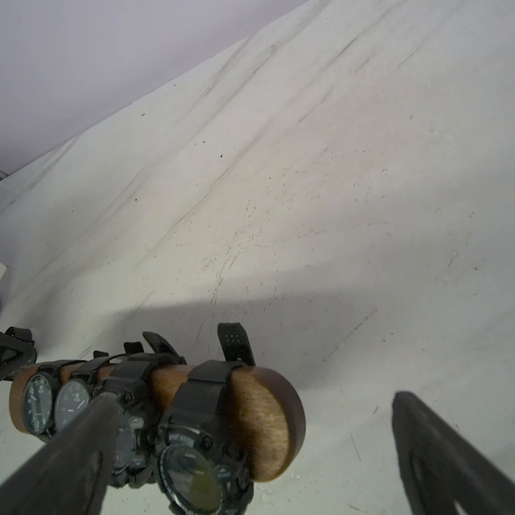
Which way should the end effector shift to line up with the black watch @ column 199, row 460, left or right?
left
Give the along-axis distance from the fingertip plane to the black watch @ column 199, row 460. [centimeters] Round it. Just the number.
2
